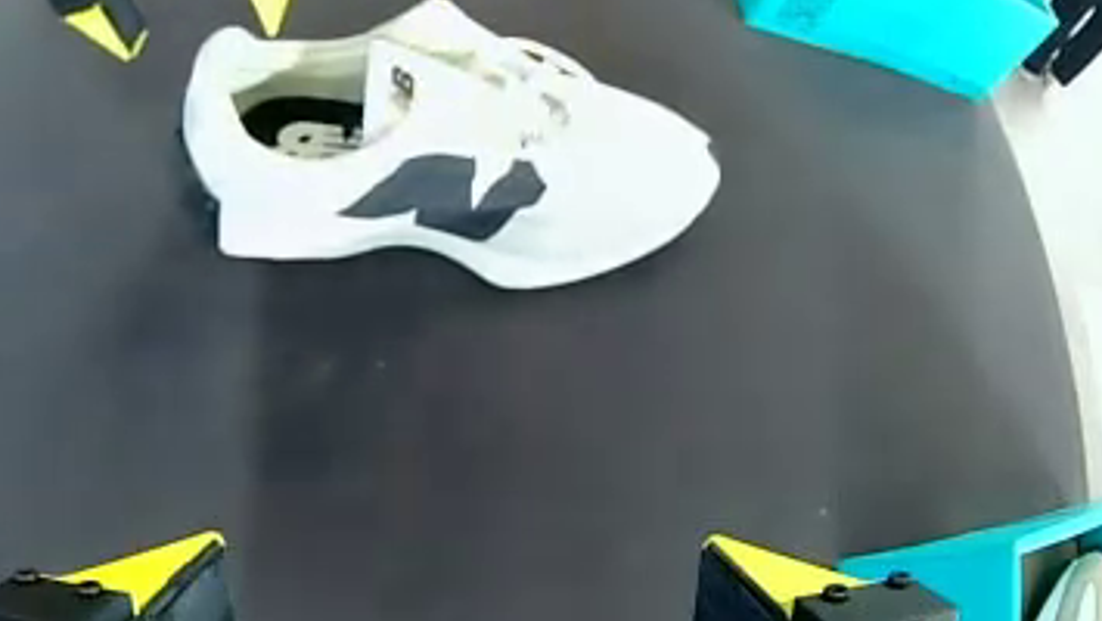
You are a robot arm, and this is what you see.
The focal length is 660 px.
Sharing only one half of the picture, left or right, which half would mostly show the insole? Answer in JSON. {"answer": "left"}
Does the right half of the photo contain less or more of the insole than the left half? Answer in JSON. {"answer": "less"}
